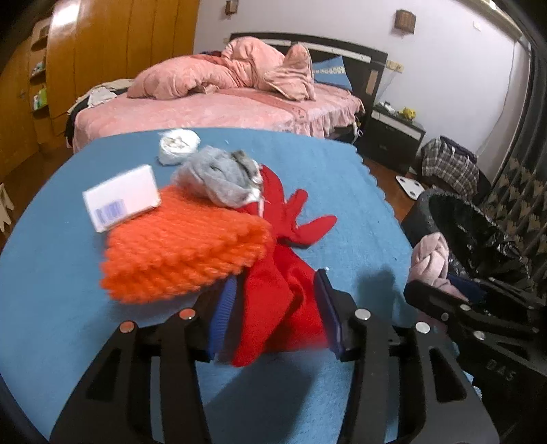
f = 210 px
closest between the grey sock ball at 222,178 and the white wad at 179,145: grey sock ball
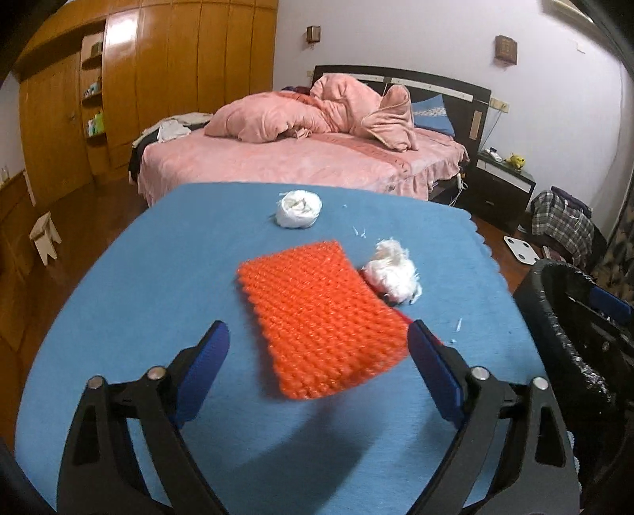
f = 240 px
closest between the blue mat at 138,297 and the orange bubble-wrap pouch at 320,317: orange bubble-wrap pouch
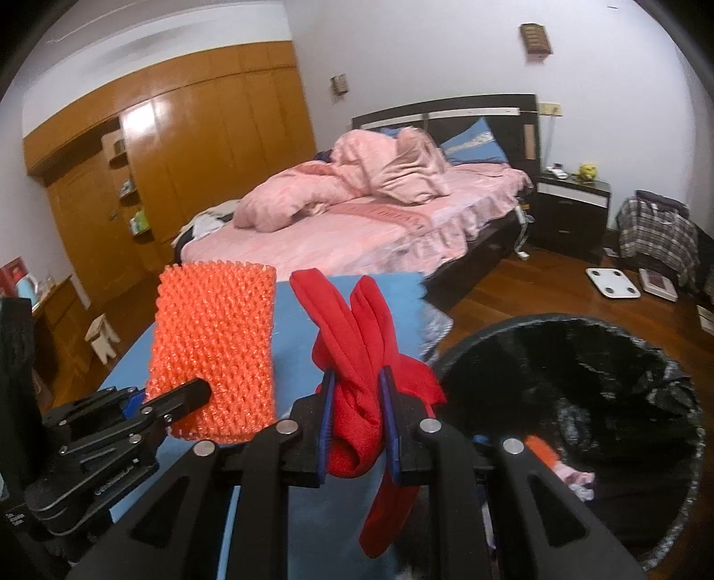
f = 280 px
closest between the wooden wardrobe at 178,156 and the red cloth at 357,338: red cloth
